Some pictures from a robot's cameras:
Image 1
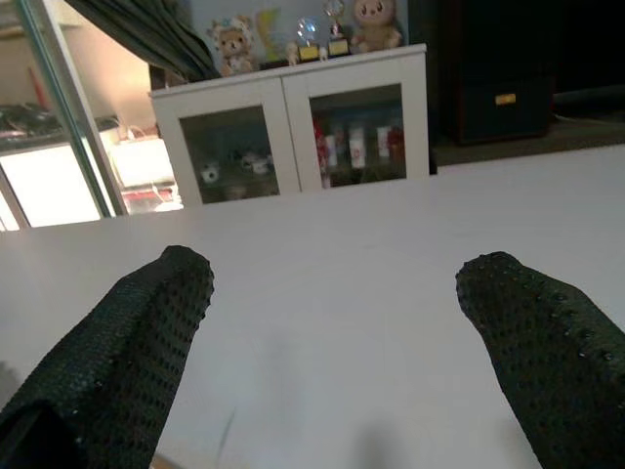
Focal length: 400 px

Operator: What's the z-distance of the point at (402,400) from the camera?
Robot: 22.4 cm
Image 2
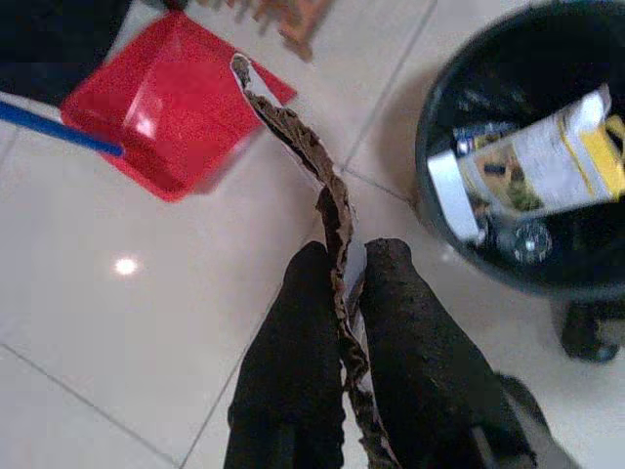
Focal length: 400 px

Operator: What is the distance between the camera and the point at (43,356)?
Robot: 66.7 cm
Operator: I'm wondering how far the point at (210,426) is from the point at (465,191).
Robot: 52.2 cm
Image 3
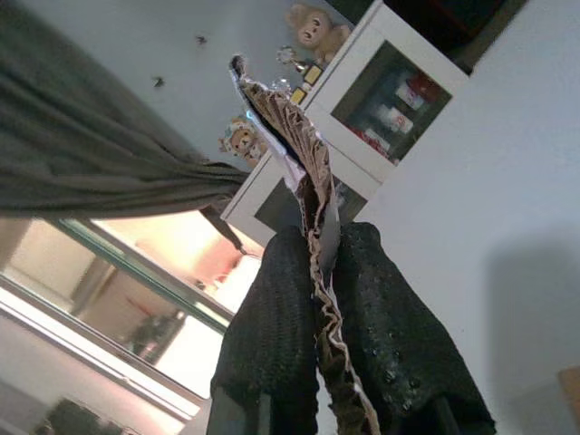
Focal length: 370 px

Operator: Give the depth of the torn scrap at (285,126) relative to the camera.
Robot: 9.0 cm
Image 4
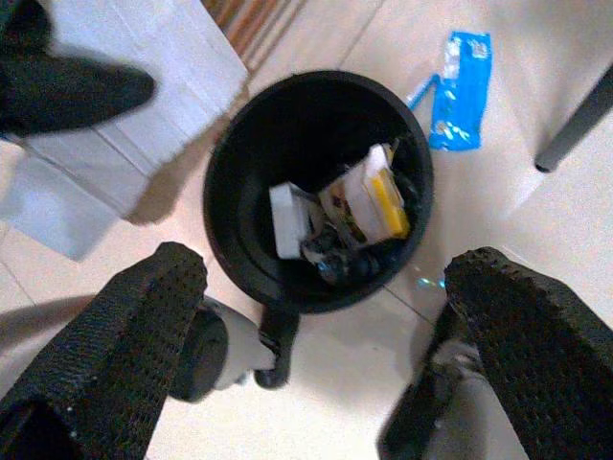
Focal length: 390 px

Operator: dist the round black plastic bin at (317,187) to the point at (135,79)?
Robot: 44.5 cm
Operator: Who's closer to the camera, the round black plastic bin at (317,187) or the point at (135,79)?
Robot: the point at (135,79)
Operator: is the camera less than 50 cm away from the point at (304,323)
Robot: no
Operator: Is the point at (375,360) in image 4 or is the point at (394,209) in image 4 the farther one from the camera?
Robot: the point at (375,360) in image 4
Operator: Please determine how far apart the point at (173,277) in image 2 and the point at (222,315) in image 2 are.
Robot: 9.8 cm
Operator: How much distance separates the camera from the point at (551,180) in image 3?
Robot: 23.9 cm
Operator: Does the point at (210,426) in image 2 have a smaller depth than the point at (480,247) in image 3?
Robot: no
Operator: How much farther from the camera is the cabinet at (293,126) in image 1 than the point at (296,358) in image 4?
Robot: 35.9 cm
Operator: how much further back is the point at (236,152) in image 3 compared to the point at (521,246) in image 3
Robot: 94.5 cm
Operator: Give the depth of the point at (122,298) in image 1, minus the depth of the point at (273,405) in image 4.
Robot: -56.4 cm
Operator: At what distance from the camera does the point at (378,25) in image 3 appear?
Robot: 87.9 cm
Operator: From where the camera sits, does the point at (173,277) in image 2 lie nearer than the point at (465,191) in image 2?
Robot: no
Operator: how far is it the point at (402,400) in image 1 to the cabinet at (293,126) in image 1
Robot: 85.0 cm
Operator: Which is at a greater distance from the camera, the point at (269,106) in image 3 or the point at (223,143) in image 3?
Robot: the point at (223,143) in image 3
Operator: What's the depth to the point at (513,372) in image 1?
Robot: 8.2 cm
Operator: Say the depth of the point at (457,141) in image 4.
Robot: 56.7 cm
